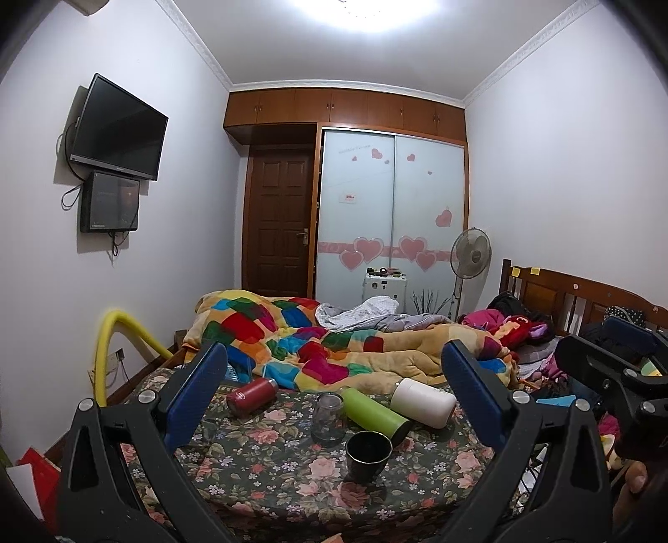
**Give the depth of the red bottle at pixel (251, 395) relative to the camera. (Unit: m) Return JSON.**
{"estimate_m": 0.49}

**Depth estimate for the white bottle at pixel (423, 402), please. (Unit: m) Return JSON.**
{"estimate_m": 0.45}

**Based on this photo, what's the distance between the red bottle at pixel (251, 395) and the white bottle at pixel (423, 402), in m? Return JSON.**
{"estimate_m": 0.36}

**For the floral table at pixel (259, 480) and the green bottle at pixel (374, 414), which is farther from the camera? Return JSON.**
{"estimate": "green bottle"}

